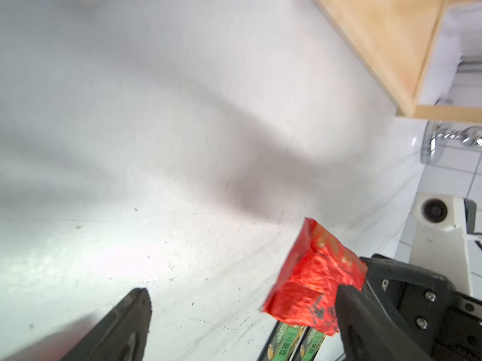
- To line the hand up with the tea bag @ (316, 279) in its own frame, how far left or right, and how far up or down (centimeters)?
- 4.5 centimeters right; 2.5 centimeters down
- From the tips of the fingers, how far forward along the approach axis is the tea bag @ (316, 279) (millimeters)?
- 27 millimeters
